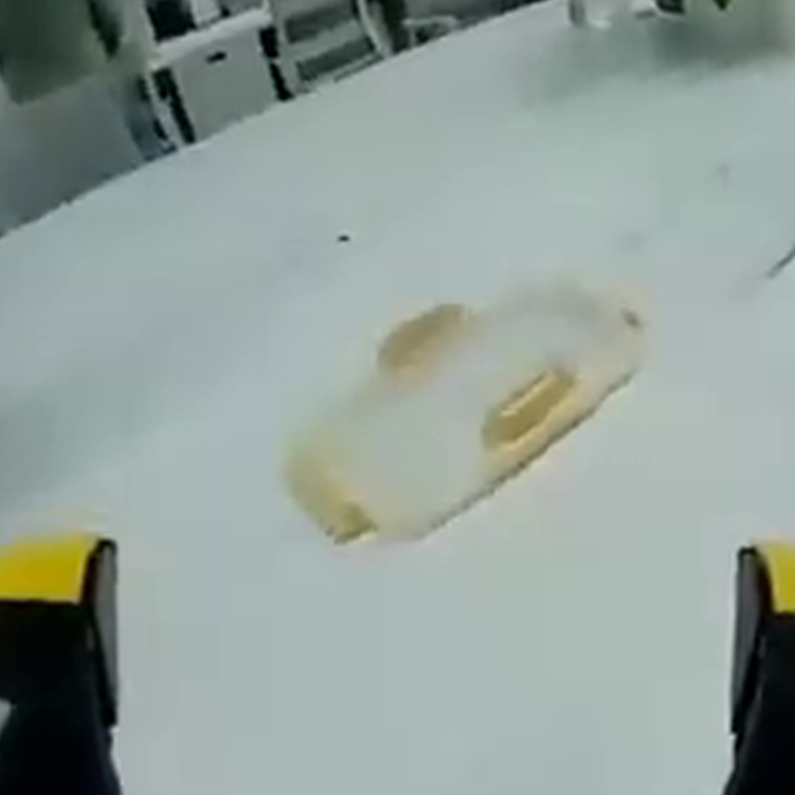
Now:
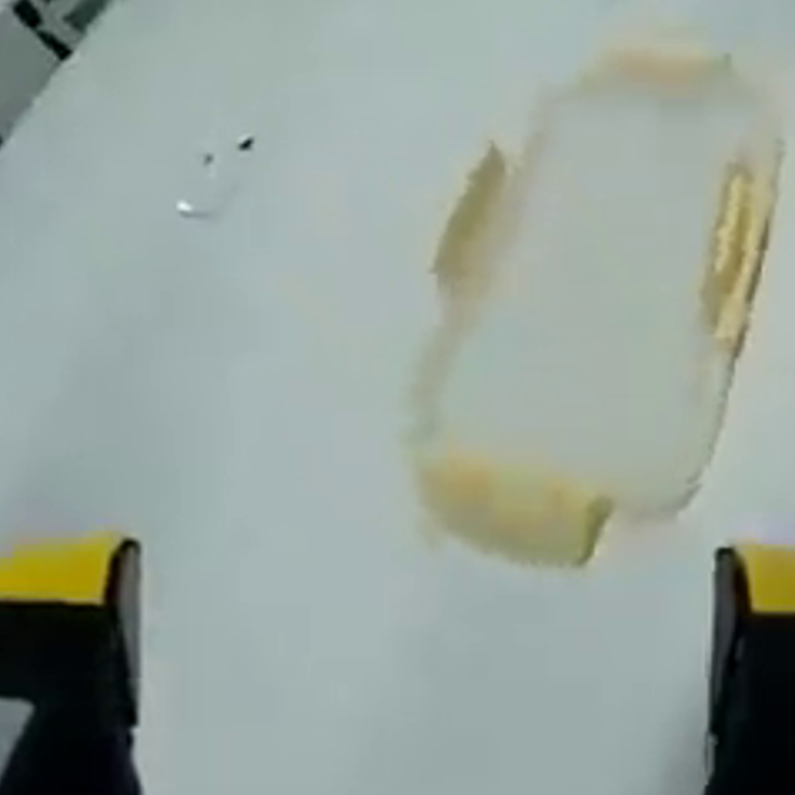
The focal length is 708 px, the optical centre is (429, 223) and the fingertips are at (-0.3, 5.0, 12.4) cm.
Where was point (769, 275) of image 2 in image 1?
[560, 447]
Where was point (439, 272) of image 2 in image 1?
[382, 353]
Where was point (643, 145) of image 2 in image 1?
[550, 343]
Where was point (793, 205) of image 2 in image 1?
[605, 417]
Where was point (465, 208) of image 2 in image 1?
[421, 324]
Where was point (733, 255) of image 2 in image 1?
[528, 415]
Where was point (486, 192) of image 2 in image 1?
[441, 322]
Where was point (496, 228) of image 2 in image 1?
[440, 349]
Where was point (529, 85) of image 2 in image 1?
[514, 273]
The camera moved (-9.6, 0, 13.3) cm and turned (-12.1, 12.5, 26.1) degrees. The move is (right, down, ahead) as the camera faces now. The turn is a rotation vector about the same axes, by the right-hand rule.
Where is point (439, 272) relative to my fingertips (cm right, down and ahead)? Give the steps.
In image 1: (382, 353)
Lens distortion: small
Corrected for the turn = (382, 353) rotated by (12.1, -12.5, -26.1) degrees = (259, 251)
Shift in x = 259 - 439 = -180 px
Pixels from centre = 259 - 429 = -170 px
Depth = (focal length * move right - pixels from centre * move ahead) / shift = (708 * (-9.6) - (-170) * 13.3) / (-180) = (-6796.8 - (-2261)) / (-180) = -4535.8 / (-180) = 25.2 cm
Right of the camera = (x - centre x) * depth / focal length = (439 - 429) * 25.2 / 708 = 0.4 cm
Down from the camera = (y - centre y) * depth / focal length = (272 - 223) * 25.2 / 708 = 1.7 cm
Offset = (right, down, depth) - fingertips = (0.4, 1.7, 25.2) - (-0.3, 5.0, 12.4) = (0.7, -3.3, 12.8) cm
Is that point where the fingertips would close? no
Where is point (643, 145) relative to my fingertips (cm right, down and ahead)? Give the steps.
In image 1: (550, 343)
Lens distortion: small
Corrected for the turn = (550, 343) rotated by (12.1, -12.5, -26.1) degrees = (405, 167)
Shift in x = 405 - 643 = -238 px
Pixels from centre = 405 - 429 = -24 px
Depth = (focal length * move right - pixels from centre * move ahead) / shift = (708 * (-9.6) - (-24) * 13.3) / (-238) = (-6796.8 - (-319.2)) / (-238) = -6477.6 / (-238) = 27.2 cm
Right of the camera ~ 8.5 cm
Down from the camera ~ -3.1 cm
Offset = (right, down, depth) - fingertips = (8.5, -3.1, 27.2) - (-0.3, 5.0, 12.4) = (8.8, -8.1, 14.8) cm
Is that point where the fingertips would close? no
